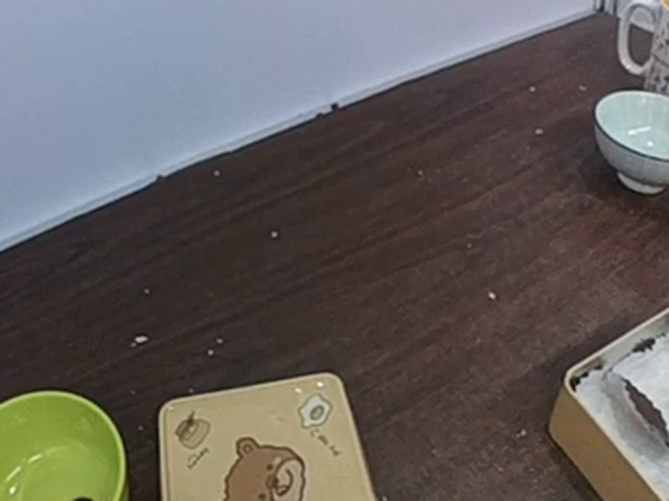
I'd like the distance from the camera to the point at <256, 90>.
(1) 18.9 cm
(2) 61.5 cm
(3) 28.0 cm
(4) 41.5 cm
(2)
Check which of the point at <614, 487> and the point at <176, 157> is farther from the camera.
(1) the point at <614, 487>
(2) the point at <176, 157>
(2)
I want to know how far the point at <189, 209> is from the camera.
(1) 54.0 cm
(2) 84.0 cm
(1)
